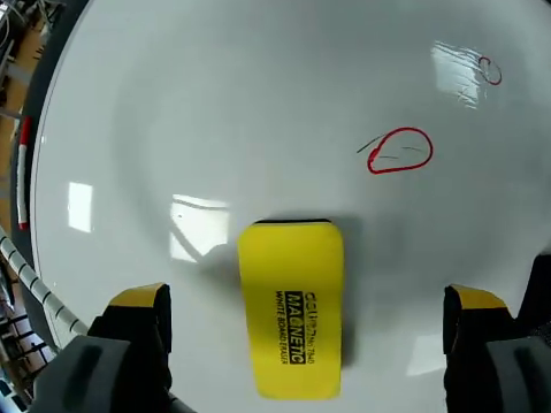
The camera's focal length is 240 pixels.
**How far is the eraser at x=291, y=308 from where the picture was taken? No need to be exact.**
Approximately 0.11 m.

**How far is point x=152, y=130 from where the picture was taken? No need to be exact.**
Approximately 0.15 m.

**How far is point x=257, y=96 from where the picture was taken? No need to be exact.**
Approximately 0.14 m.

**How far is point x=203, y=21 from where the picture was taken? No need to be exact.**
Approximately 0.14 m.

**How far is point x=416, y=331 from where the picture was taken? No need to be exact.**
Approximately 0.13 m.

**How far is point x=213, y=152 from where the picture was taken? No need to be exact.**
Approximately 0.14 m.

